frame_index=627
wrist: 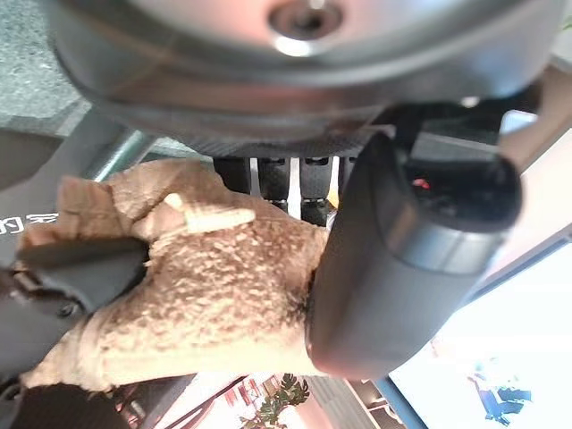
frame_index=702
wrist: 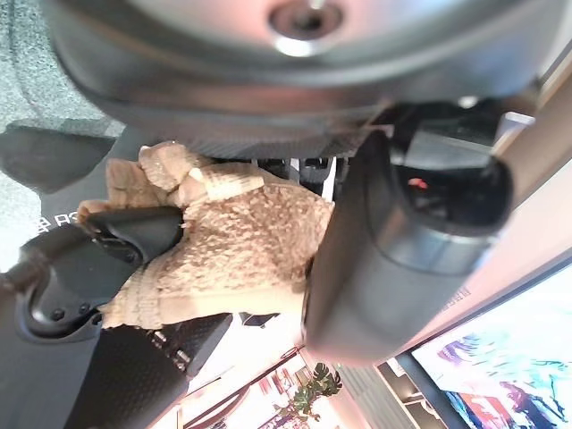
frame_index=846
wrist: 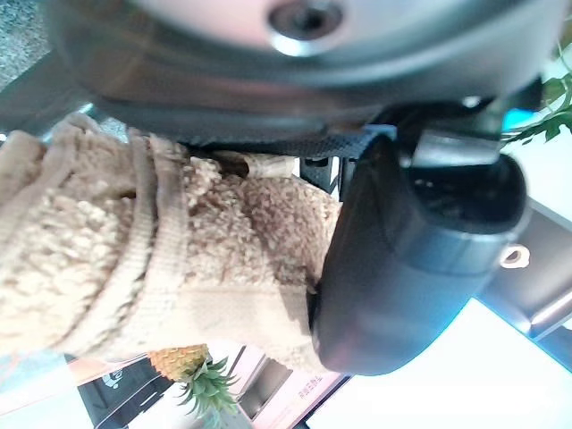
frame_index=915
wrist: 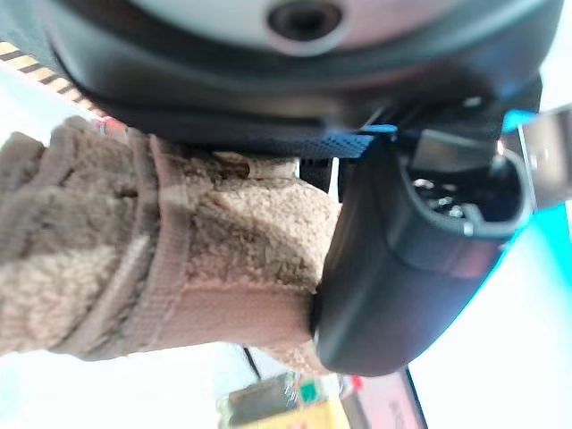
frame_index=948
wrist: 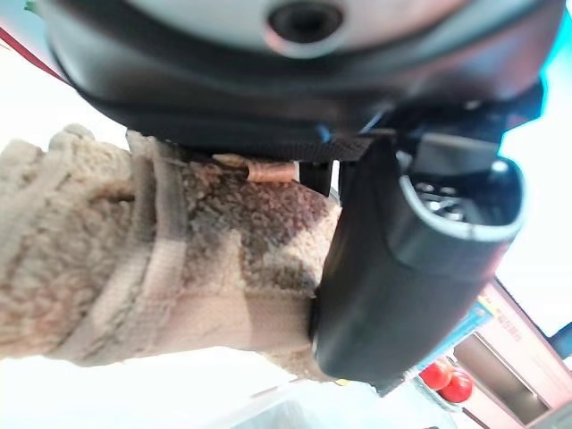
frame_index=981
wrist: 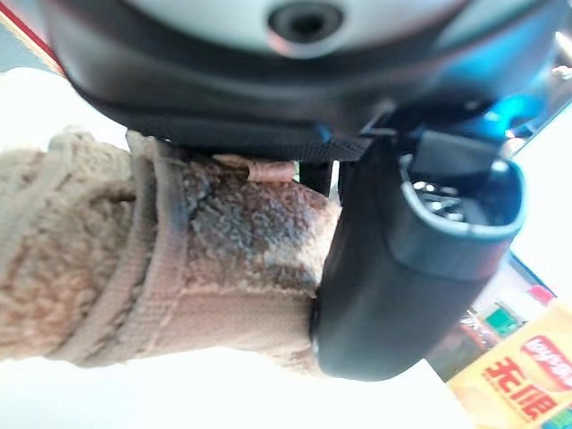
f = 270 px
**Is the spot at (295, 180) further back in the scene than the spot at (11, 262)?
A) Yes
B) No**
A)

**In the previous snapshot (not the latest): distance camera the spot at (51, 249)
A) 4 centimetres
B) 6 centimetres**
B)

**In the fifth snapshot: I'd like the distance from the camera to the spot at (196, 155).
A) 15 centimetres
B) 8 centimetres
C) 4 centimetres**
B)

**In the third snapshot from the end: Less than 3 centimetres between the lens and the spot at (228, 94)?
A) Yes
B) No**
B)

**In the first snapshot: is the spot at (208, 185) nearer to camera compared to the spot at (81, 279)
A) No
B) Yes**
A)

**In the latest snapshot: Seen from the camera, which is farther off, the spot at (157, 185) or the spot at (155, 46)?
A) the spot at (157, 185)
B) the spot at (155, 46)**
A)

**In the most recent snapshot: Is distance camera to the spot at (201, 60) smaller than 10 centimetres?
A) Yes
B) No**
A)

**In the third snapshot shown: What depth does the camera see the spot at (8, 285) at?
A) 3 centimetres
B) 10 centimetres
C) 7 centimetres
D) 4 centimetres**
C)

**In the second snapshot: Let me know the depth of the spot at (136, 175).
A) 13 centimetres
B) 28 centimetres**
A)

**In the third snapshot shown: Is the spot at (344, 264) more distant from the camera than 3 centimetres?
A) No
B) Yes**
B)

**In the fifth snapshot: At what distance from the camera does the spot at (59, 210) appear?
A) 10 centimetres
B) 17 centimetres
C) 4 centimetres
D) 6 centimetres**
D)

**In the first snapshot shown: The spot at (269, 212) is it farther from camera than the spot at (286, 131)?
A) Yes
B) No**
A)

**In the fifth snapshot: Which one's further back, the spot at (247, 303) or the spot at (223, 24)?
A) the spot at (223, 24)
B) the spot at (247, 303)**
B)

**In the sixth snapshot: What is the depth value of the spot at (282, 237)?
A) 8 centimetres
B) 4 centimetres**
A)

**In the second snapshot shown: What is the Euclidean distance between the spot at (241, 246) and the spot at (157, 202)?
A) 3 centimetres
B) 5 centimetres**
B)

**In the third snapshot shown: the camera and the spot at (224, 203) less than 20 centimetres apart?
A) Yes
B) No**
A)

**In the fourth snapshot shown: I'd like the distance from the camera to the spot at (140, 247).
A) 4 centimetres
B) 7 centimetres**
B)

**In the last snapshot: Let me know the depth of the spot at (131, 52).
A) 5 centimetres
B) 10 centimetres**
A)

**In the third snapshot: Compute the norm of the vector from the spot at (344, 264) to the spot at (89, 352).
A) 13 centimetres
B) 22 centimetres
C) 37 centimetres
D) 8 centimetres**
D)

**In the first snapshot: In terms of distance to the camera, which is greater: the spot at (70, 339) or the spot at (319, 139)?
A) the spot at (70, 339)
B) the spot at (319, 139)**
A)

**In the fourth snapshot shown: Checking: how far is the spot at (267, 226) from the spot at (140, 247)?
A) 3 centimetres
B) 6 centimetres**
A)

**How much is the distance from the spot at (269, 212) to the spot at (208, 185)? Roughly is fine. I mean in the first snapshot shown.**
3 centimetres

